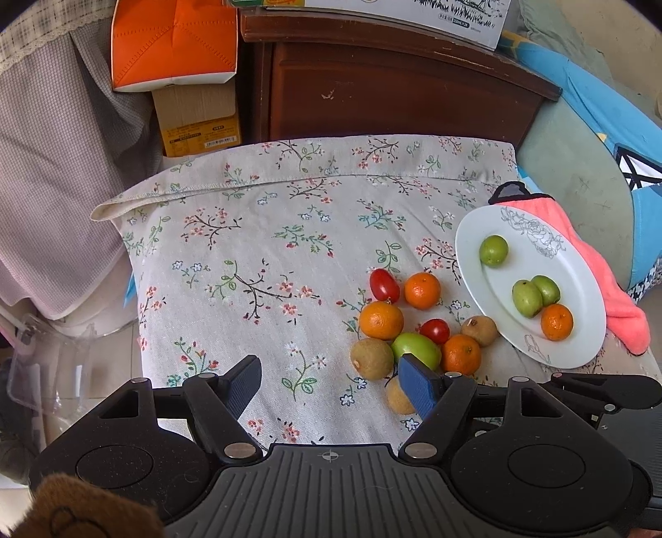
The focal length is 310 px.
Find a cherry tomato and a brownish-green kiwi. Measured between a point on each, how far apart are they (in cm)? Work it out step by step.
Cherry tomato: at (384, 288), depth ≈ 23.1 cm
Brownish-green kiwi: at (371, 355), depth ≈ 18.9 cm
Gap across the image ≈ 4.4 cm
Depth gap = 23.1 − 18.9 = 4.2 cm
Distance = √(gap across the image² + depth gap²) = √(4.4² + 4.2²) = 6.1 cm
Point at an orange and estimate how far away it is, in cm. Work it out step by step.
Position in the image: (380, 320)
Edges: (358, 320), (403, 320)
Size in the image = 403 − 358 = 45 px
True size ≈ 3.1 cm
Distance = focal length × true size / size in the image = 310 × 3.1 / 45 = 21.4 cm
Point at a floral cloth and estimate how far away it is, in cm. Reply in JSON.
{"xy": [253, 249], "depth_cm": 25.3}
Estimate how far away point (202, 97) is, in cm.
34.8
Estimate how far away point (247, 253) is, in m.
0.25
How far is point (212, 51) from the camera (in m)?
0.28
